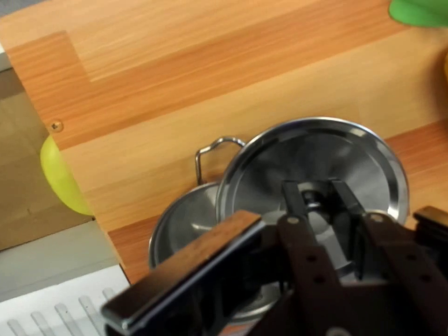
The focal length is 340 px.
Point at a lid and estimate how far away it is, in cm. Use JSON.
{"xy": [313, 148], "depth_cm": 17.5}
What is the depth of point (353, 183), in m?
0.180
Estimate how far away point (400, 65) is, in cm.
20.6
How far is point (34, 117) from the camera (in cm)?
29.0
